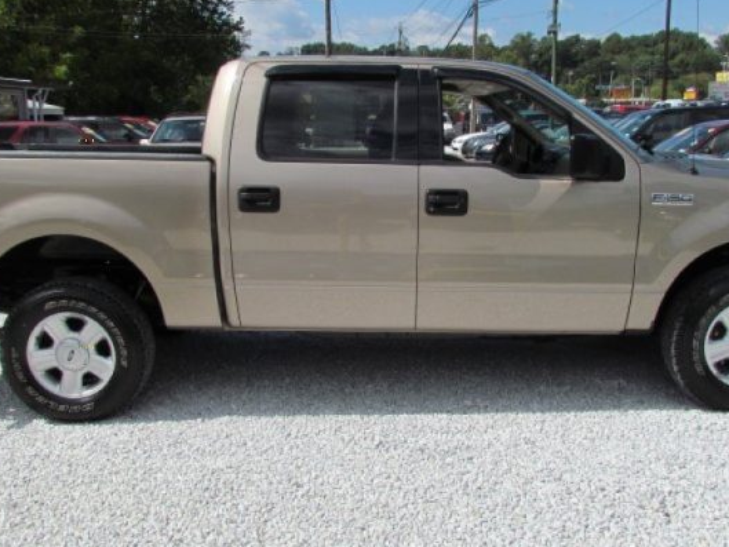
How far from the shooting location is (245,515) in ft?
9.65

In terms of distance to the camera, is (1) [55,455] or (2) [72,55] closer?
(1) [55,455]

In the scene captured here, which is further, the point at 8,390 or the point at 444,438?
the point at 8,390

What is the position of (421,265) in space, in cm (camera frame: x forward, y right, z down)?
(375, 29, -4)

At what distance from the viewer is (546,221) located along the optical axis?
3.74 meters

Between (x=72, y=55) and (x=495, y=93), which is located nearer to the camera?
(x=495, y=93)

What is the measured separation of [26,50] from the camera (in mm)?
34164

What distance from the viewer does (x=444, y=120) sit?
380 centimetres

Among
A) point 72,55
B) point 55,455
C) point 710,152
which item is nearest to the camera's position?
point 55,455

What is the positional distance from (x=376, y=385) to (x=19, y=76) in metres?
36.5

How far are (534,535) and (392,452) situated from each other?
34.0 inches

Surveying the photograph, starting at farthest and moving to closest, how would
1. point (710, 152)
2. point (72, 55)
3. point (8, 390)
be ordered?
point (72, 55) → point (710, 152) → point (8, 390)

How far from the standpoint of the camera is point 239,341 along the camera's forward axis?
5.21m

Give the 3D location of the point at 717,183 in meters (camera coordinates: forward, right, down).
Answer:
(3.77, 1.84, -0.47)

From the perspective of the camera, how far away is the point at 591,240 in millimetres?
3767

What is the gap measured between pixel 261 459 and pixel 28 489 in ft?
3.38

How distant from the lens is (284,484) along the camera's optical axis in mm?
3186

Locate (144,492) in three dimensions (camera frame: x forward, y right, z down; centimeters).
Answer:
(312, -97, 96)

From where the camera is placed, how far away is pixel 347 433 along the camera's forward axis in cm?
368

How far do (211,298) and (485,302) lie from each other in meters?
1.46

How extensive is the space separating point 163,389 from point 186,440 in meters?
0.76

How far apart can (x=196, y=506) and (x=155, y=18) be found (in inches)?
1817

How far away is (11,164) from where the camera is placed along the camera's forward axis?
3.65 meters
